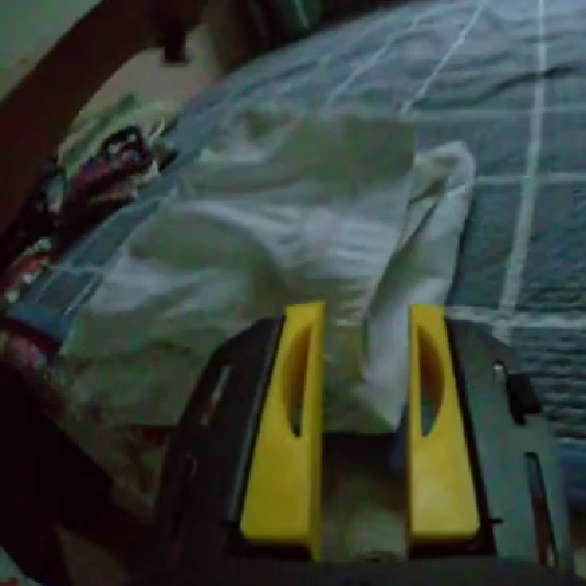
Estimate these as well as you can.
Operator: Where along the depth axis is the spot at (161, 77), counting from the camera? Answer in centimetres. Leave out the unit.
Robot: 167.9
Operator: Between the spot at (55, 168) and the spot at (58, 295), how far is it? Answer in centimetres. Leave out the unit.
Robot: 54.1
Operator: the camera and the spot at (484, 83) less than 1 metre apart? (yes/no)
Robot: Yes.
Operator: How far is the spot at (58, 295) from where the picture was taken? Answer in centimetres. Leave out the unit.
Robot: 63.6
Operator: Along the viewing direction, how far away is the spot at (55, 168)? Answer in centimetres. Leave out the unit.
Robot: 96.0
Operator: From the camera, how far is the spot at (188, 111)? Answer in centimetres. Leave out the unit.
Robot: 140.1
